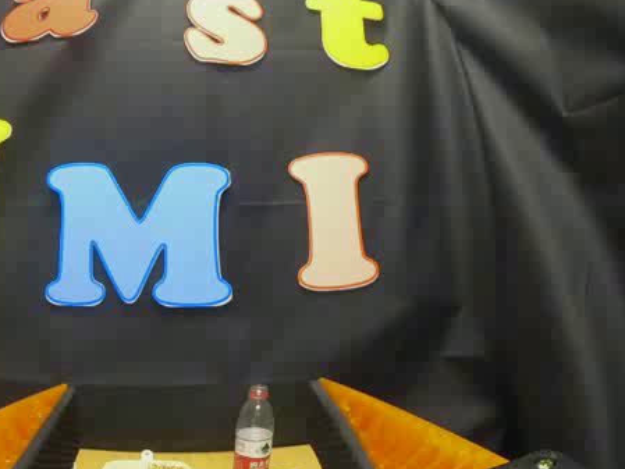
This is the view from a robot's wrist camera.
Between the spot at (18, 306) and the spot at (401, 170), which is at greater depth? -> spot at (401, 170)
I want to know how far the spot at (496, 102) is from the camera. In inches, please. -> 36.3
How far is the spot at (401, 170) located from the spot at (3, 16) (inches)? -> 40.0
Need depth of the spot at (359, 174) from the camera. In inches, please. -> 36.6
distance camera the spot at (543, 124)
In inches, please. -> 32.6
